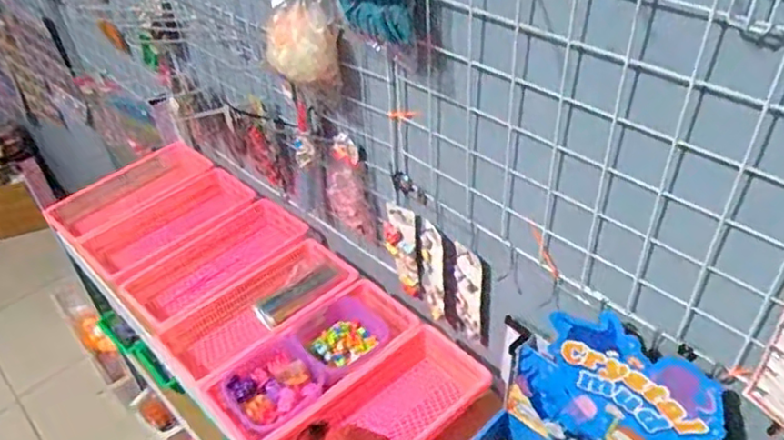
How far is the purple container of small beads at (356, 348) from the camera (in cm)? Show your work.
Edge pixels: (313, 367), (379, 315)
Real size ~ 12.4 cm
Size in pixels = sqrt((379 - 313)**2 + (367 - 315)**2) = 84 px
Focal length ~ 630 px
Depth = focal length * real size / size in pixels = 630 * 12.4 / 84 = 93.0 cm
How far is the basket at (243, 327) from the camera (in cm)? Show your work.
Edge pixels: (176, 358), (336, 255)
Real size ~ 30.1 cm
Size in pixels = sqrt((336 - 176)**2 + (358 - 255)**2) = 190 px
Depth = focal length * real size / size in pixels = 630 * 30.1 / 190 = 99.8 cm
